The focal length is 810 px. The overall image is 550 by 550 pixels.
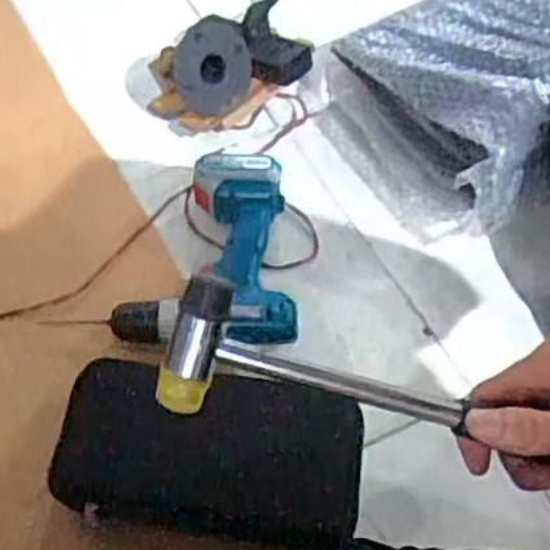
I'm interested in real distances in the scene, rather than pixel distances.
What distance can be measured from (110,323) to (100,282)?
2.24 inches

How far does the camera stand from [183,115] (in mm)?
948

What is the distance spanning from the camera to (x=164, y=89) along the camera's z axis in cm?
97.6

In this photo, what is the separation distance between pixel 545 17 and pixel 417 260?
0.330m

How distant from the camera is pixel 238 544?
69.0 centimetres

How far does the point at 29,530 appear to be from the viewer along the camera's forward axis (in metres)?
0.710

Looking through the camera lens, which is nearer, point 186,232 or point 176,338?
point 176,338

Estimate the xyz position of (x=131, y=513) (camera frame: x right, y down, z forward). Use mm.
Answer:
(-125, 206, 692)

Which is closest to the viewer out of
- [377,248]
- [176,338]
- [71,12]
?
[176,338]

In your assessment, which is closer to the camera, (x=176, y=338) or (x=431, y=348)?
(x=176, y=338)

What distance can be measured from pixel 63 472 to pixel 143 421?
0.267ft

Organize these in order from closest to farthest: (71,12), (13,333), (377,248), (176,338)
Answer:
(176,338) < (13,333) < (377,248) < (71,12)

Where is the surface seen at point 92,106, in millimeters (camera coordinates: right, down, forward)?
(-312, -288, 1360)

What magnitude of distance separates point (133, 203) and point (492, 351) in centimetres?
40.6

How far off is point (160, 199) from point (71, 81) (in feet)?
1.692

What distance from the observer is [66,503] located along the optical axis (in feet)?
2.253

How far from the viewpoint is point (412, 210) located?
2.922 ft

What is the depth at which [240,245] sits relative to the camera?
0.814m

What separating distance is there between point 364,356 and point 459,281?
0.434 ft

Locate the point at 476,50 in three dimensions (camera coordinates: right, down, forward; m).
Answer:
(0.223, -0.251, 0.935)

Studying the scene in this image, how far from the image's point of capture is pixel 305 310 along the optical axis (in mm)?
837

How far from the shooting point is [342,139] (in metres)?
0.956
